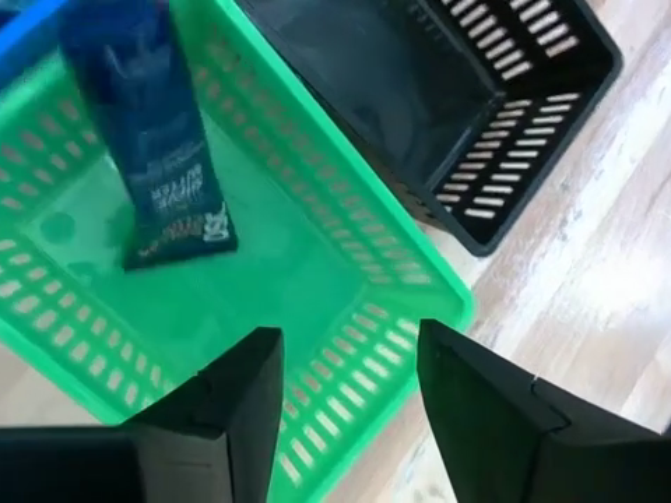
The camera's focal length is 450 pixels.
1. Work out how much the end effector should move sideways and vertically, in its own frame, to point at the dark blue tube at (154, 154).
left 5.9 cm / up 3.7 cm
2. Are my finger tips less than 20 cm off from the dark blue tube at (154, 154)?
yes
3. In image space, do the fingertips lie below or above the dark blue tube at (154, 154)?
below
